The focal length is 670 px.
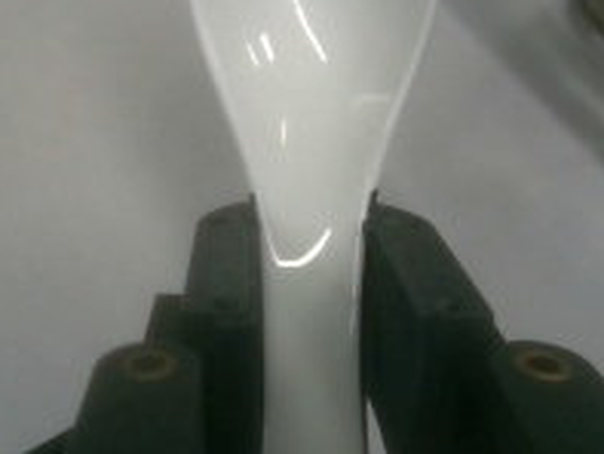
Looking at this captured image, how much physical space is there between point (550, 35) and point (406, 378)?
132 millimetres

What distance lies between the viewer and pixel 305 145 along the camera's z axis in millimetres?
84

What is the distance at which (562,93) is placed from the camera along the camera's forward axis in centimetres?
17.4

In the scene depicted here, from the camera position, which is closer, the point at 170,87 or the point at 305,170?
the point at 305,170

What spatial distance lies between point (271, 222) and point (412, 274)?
0.02m

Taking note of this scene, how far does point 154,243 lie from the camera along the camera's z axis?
0.17 meters

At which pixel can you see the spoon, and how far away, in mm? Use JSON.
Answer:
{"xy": [317, 44], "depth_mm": 86}

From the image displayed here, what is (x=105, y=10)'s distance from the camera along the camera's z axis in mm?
176

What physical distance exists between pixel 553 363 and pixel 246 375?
0.104 ft

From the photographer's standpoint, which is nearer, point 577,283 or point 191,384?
point 191,384

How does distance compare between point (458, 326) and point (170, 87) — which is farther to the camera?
point (170, 87)

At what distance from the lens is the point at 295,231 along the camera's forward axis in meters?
0.08

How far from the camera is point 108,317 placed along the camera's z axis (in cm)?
16.2

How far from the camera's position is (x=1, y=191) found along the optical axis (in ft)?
0.55

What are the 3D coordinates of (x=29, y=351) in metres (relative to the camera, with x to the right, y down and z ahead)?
(-0.067, 0.031, 0.160)

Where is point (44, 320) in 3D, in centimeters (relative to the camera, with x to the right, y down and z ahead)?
(-6.4, 2.3, 16.2)

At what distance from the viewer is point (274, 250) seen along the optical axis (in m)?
0.08

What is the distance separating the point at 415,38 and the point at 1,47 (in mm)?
132
